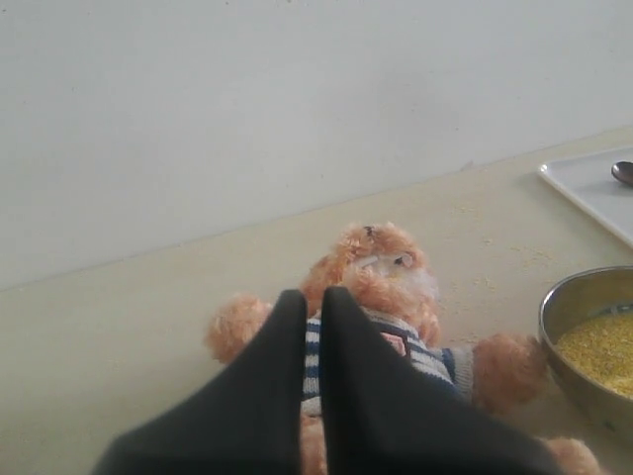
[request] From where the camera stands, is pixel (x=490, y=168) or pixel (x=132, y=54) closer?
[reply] pixel (x=132, y=54)
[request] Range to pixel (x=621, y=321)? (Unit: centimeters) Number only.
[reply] 35.5
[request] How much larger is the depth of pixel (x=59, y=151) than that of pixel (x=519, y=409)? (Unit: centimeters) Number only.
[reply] 27.1
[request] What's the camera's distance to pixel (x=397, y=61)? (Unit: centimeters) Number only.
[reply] 63.4
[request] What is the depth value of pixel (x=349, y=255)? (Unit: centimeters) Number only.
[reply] 37.3
